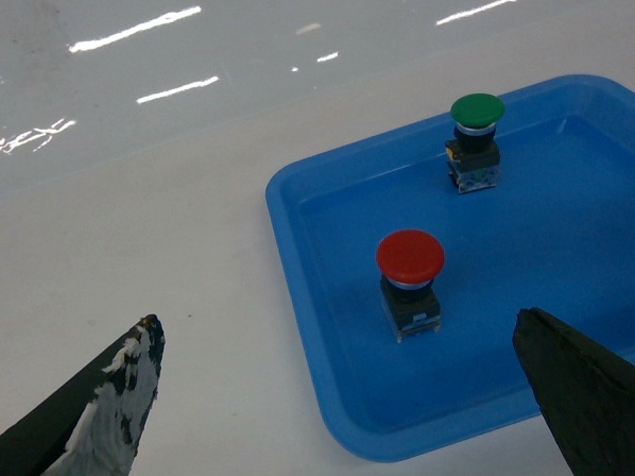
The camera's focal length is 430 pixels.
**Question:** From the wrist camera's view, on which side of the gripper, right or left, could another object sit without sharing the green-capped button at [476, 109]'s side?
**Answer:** left

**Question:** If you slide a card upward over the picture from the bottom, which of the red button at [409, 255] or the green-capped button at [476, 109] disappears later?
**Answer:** the green-capped button

